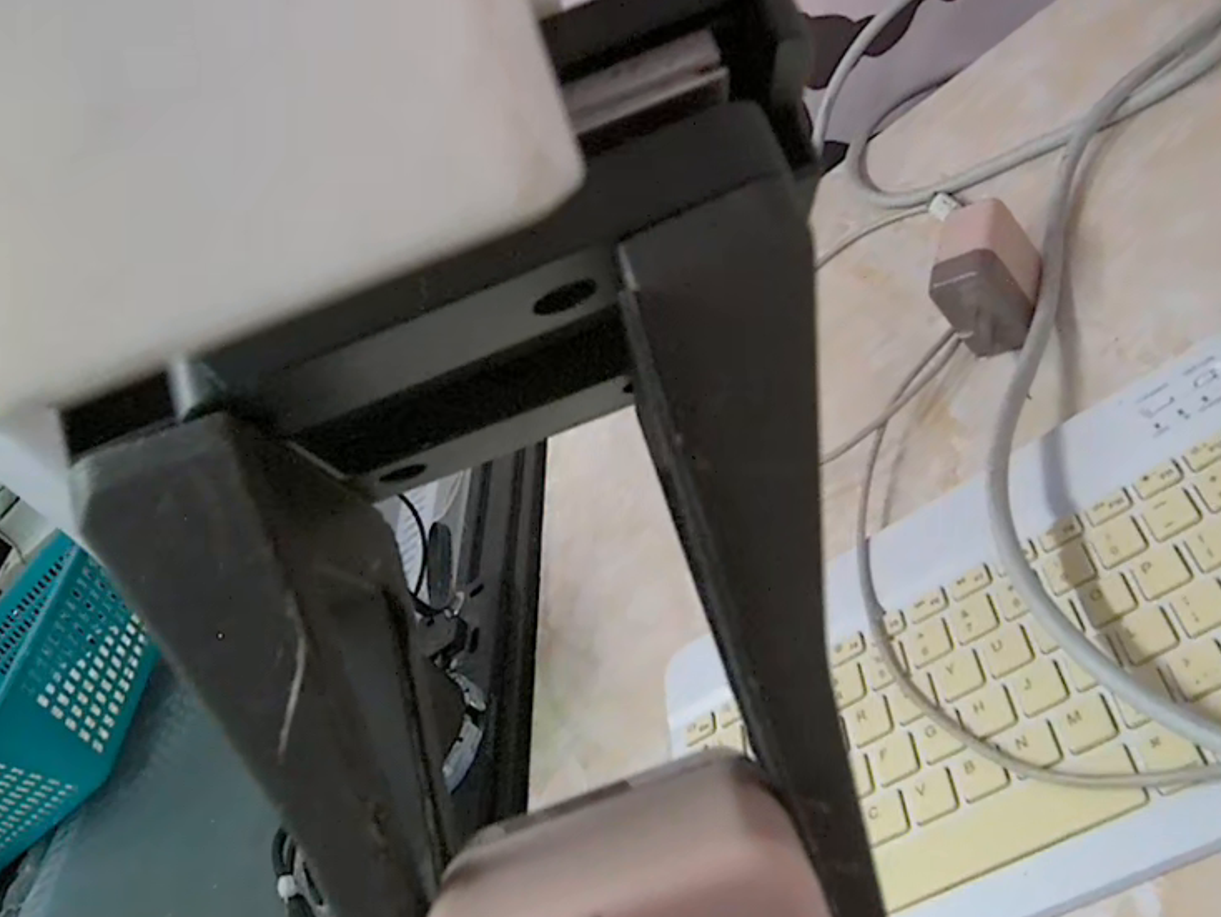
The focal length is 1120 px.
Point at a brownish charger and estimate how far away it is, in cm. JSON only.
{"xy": [985, 285], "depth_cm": 43.6}
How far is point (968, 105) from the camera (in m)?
0.589
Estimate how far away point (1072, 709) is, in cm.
33.6
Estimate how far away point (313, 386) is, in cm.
13.2
